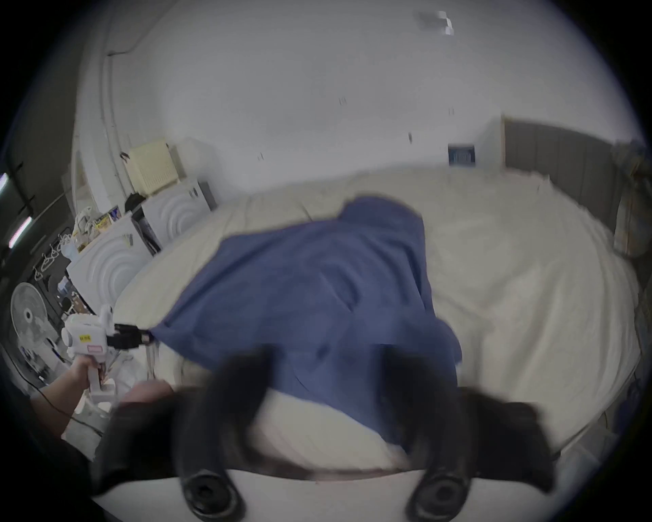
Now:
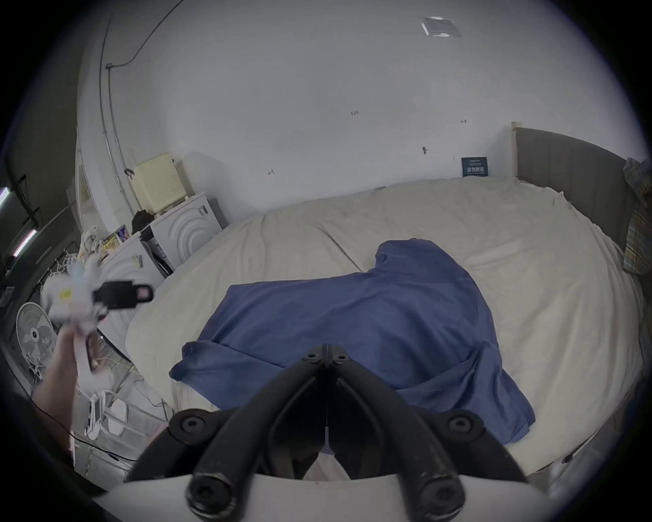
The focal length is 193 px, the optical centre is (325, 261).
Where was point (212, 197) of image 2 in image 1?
[203, 181]
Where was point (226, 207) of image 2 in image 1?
[216, 191]
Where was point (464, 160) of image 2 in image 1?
[450, 147]
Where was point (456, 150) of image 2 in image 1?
[443, 138]
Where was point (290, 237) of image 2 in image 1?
[271, 214]
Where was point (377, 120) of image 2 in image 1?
[365, 108]
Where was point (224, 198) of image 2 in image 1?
[215, 182]
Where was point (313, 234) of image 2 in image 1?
[292, 210]
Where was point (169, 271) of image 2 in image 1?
[157, 250]
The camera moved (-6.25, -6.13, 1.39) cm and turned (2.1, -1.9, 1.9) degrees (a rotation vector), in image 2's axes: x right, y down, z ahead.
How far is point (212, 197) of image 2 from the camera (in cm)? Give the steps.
In image 1: (203, 181)
Lens distortion: too large to triangulate
Depth by eye ~ 145.6 cm
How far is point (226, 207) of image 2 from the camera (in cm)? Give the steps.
In image 1: (216, 191)
Lens distortion: too large to triangulate
Depth by eye ~ 148.0 cm
